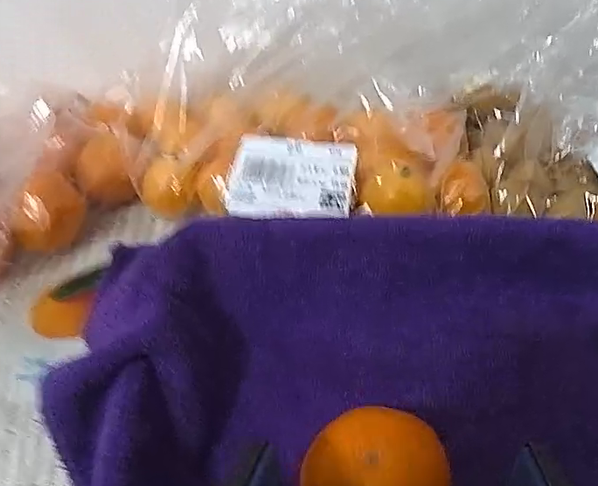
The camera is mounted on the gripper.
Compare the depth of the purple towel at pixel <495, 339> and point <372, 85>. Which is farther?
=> Point <372, 85>.
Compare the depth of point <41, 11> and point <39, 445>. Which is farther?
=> Point <41, 11>.
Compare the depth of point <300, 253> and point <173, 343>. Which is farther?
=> Point <300, 253>.
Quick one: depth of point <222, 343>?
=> Roughly 0.187 m.
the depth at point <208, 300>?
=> Roughly 0.190 m.
